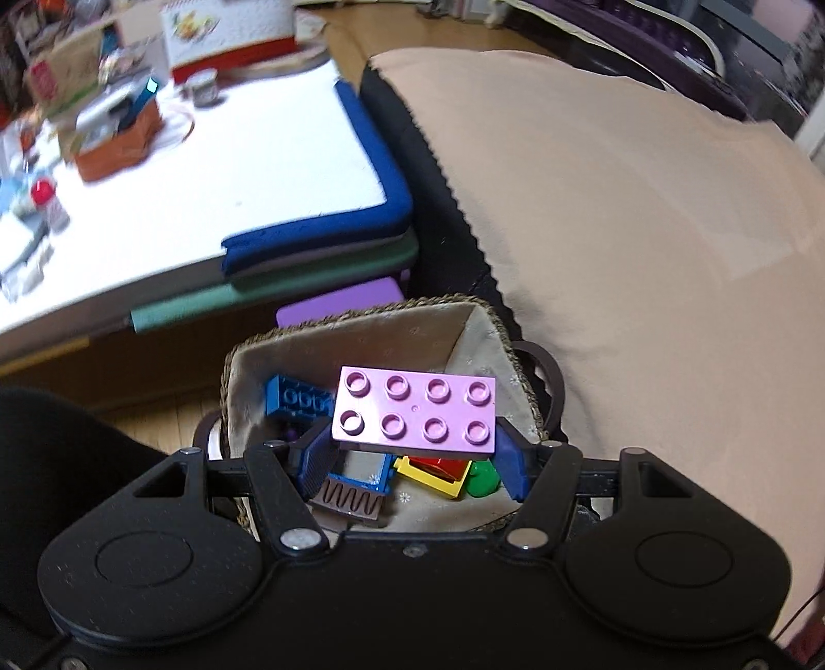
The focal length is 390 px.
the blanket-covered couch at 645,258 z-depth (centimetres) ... 29
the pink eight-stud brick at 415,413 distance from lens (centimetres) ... 14
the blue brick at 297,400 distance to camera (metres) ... 0.31
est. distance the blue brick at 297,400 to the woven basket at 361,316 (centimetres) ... 9
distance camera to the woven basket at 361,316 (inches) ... 12
